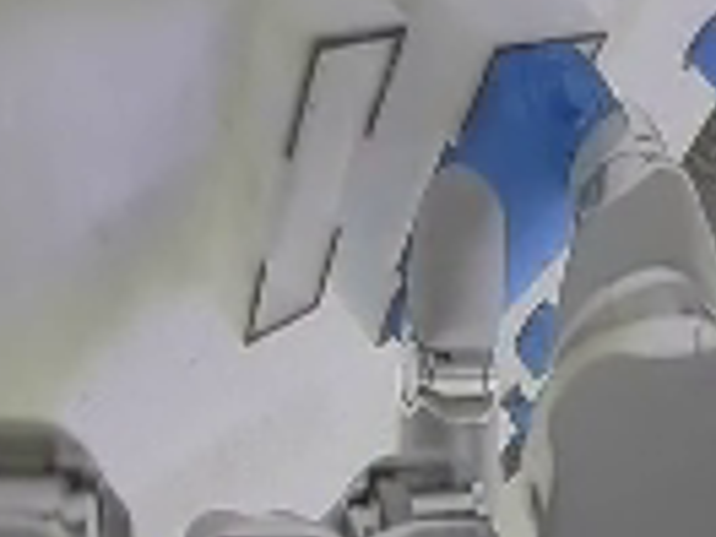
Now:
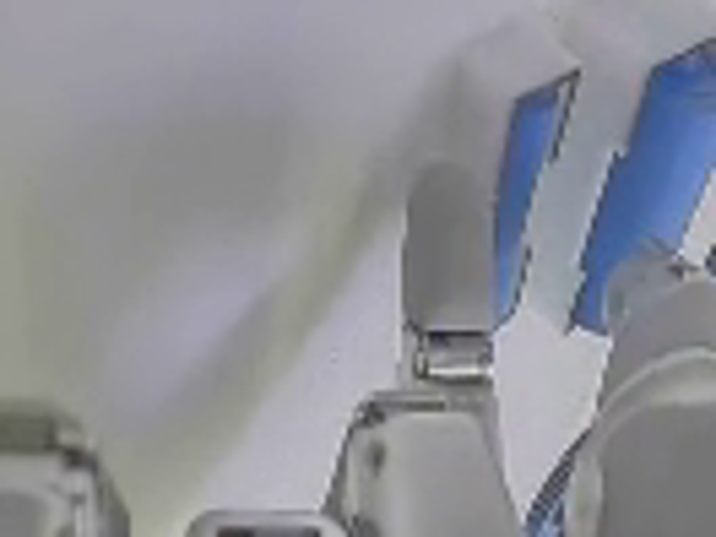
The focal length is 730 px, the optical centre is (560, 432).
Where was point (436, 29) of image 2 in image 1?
out of view
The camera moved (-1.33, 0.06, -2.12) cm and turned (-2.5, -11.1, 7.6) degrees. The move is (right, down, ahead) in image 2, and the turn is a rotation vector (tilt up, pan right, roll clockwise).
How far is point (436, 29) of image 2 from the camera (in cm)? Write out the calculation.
Same point in image 1: out of view, so can't triangulate
Depth by eye ≈ 11.0 cm
